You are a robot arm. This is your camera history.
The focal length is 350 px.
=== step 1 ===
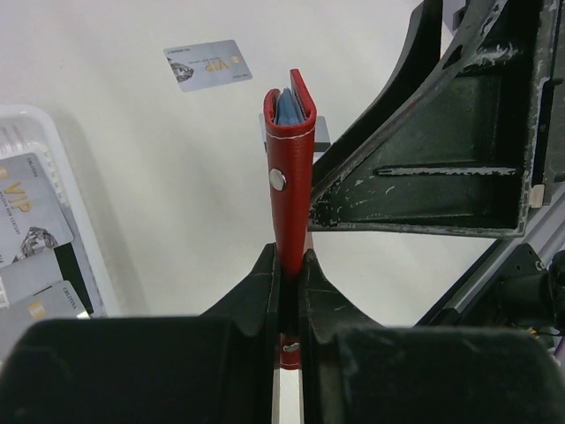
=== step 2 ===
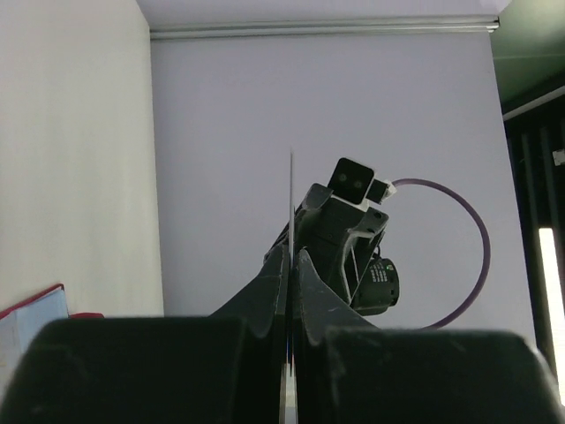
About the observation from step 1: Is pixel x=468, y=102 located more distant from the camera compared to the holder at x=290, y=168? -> Yes.
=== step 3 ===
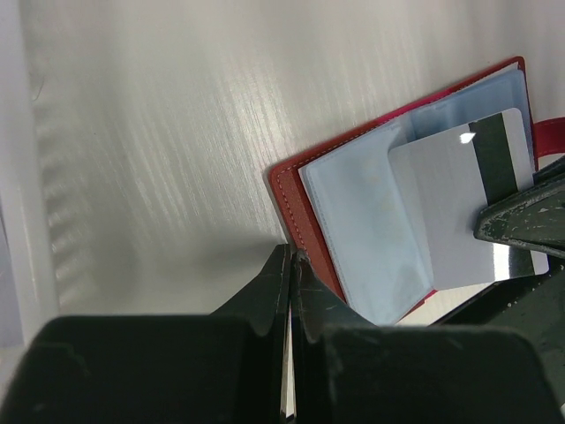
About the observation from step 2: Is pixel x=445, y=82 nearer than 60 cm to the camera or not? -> No.
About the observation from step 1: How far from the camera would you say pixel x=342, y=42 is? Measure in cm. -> Approximately 47.1 cm.
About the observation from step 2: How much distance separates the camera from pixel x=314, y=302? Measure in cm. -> Approximately 8.7 cm.
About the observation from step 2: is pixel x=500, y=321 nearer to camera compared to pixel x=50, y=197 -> No.
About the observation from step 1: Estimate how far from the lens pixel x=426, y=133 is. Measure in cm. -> Approximately 12.7 cm.
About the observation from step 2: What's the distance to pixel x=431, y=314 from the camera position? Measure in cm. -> Approximately 86.2 cm.
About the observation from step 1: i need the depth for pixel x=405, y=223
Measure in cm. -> Approximately 13.3 cm.
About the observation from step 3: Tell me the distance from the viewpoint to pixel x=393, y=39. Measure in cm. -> Approximately 15.6 cm.
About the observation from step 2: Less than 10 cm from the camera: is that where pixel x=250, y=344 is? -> Yes.
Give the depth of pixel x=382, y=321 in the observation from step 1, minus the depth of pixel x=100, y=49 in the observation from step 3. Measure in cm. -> 26.1 cm.
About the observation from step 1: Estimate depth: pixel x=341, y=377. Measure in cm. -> Approximately 3.1 cm.
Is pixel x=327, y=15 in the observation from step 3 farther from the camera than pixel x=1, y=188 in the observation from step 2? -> No.
